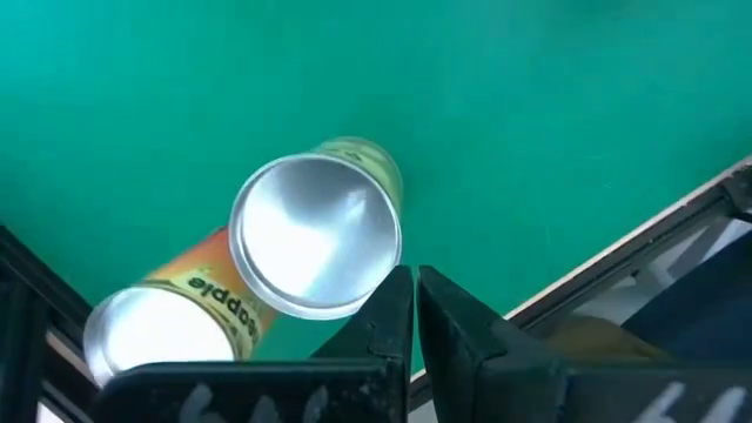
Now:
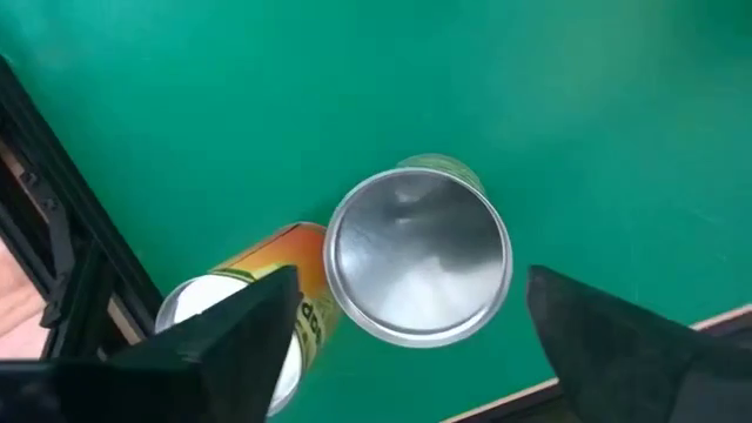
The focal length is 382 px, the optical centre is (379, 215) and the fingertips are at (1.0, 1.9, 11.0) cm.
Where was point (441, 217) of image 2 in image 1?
[333, 197]
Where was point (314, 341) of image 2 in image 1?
[247, 333]
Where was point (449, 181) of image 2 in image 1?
[328, 163]
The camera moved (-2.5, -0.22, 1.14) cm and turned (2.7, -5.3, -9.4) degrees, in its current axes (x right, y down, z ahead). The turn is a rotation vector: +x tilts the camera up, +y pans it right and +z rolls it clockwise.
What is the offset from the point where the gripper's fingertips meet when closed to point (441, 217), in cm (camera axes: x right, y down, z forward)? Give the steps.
Same point in image 1: (333, 197)
Lens distortion: small
Corrected for the turn = (333, 197) rotated by (-2.7, 5.3, 9.4) degrees = (370, 211)
Shift in x = 370 - 441 = -71 px
Pixels from centre = 370 - 379 = -9 px
Depth = (focal length × move right - pixels from centre × move ahead) / shift = (382 × (-2.5) - (-9) × 1.14) / (-71) = (-955 - (-10.26)) / (-71) = -944.74 / (-71) = 13.3 cm
Right of the camera = (x - centre x) × depth / focal length = (441 - 379) × 13.3 / 382 = 2.2 cm
Down from the camera = (y - centre y) × depth / focal length = (217 - 215) × 13.3 / 382 = 0.1 cm
Offset = (right, down, depth) - fingertips = (2.2, 0.1, 13.3) - (1.0, 1.9, 11.0) = (1.2, -1.8, 2.3) cm
Between the fingers? no
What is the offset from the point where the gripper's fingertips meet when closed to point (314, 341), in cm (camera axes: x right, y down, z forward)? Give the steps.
Same point in image 1: (247, 333)
Lens distortion: small
Corrected for the turn = (247, 333) rotated by (-2.7, 5.3, 9.4) degrees = (265, 329)
Shift in x = 265 - 314 = -49 px
Pixels from centre = 265 - 379 = -114 px
Depth = (focal length × move right - pixels from centre × move ahead) / shift = (382 × (-2.5) - (-114) × 1.14) / (-49) = (-955 - (-129.96)) / (-49) = -825.04 / (-49) = 16.8 cm
Right of the camera = (x - centre x) × depth / focal length = (314 - 379) × 16.8 / 382 = -2.9 cm
Down from the camera = (y - centre y) × depth / focal length = (341 - 215) × 16.8 / 382 = 5.5 cm
Offset = (right, down, depth) - fingertips = (-2.9, 5.5, 16.8) - (1.0, 1.9, 11.0) = (-3.9, 3.6, 5.8) cm
Between the fingers? no
